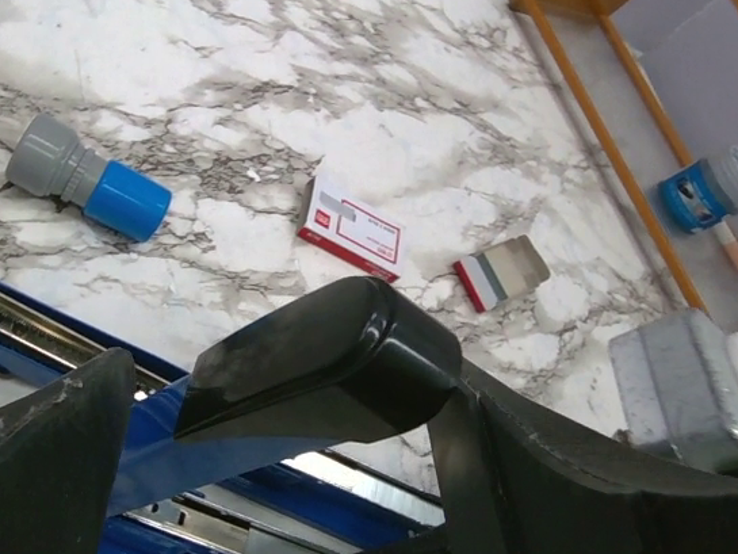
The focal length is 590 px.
**Say whether the spot at pixel (71, 56) sits closer to the lens than the spot at pixel (496, 228) does. Format: JSON**
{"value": true}

**How far does the spot at pixel (486, 501) lie from the point of view of this shot, in m? Format: JSON**
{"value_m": 0.102}

**Which is more close to camera, the spot at pixel (65, 432) or the spot at pixel (580, 518)? Format: JSON**
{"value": "spot at pixel (580, 518)"}

**Compute the depth of the spot at pixel (145, 501) in camera coordinates. [m] Format: JSON**
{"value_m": 0.162}

**Estimate depth: the spot at pixel (163, 434). [m] Format: JSON**
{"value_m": 0.137}

**Quick check: how far is the spot at pixel (486, 501) from the spot at pixel (71, 56), in m? Format: JSON**
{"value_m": 0.292}

**The spot at pixel (65, 432) is how far from the spot at pixel (580, 518), in m? Format: JSON**
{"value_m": 0.084}

